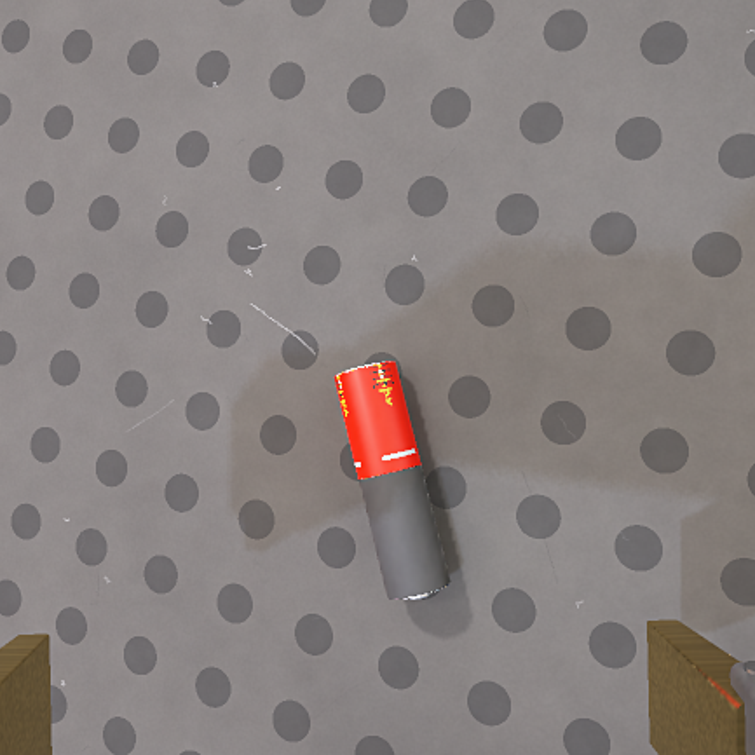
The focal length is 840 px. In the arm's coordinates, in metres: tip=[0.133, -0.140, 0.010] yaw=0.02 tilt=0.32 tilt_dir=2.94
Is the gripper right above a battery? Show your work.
Battery: at (393, 482)
Going straight down, the gripper lands at: (414, 617)
Error right in the picture ~ 0.000 m
Error up in the picture ~ 0.031 m
Picture right, in the arm's axes = (cos(yaw), sin(yaw)) = (cos(0.02), sin(0.02)) = (1.000, 0.020)
Picture up, in the arm's axes = (-sin(yaw), cos(yaw)) = (-0.020, 1.000)
Move = error right * picture right + error up * picture up = 0.000 * (1.000, 0.020) + 0.031 * (-0.020, 1.000) = (-0.001, 0.031) m
Goal = tip + move = (0.133, -0.140) + (-0.001, 0.031) = (0.132, -0.109) m
Distance to move = sqrt((-0.001)**2 + 0.031**2) = 0.031 m
Lined up (within 0.02 m)? 0.031 >= 0.02, so no
